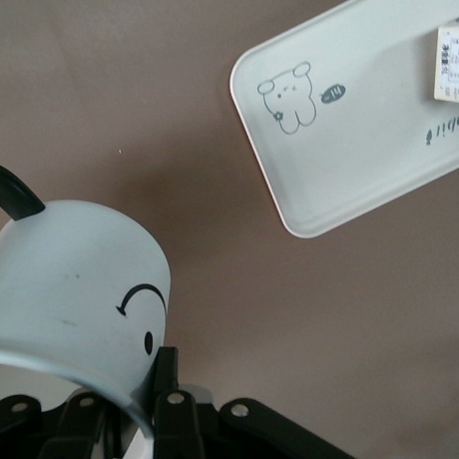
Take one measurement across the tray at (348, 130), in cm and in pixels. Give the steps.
Real span ≈ 22.2 cm
Edge pixels: (340, 5), (426, 182)
Apparent span = sqrt((426 - 340)^2 + (182 - 5)^2) = 197 px
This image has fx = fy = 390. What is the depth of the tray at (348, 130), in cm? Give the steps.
Depth = focal length * real span / apparent span = 390 * 22.2 / 197 = 43.9 cm
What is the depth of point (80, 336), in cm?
12.3
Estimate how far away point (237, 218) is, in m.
0.441
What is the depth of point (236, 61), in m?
0.389
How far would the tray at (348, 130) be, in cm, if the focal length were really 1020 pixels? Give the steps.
Depth = focal length * real span / apparent span = 1020 * 22.2 / 197 = 114.9 cm
